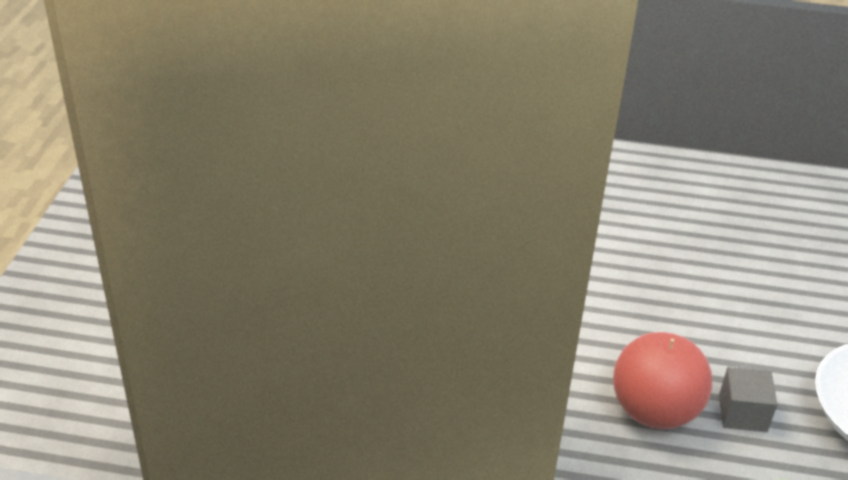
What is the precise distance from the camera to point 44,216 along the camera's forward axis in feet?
3.75

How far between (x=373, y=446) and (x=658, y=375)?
1.127 ft

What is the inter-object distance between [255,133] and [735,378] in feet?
1.94

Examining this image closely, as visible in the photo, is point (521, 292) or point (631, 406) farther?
point (631, 406)

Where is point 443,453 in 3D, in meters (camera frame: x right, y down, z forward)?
(0.011, 0.125, 0.658)

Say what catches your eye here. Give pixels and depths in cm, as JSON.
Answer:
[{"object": "block", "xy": [747, 399], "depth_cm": 93.5}]

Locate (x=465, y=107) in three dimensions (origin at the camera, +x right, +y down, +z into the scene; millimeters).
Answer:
(19, -59, 501)

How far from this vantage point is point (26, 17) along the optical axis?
2866 millimetres

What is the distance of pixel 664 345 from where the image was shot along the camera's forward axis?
92.7cm

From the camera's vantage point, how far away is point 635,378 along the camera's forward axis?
0.92 metres

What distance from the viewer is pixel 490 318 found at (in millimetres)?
590

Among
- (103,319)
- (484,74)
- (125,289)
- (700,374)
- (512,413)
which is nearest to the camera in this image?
(484,74)

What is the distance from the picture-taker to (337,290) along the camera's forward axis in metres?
0.56

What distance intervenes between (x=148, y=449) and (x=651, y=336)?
18.46 inches

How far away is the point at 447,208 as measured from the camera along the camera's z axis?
1.763 ft

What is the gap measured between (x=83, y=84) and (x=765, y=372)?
2.227ft

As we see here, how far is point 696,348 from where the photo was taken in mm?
935
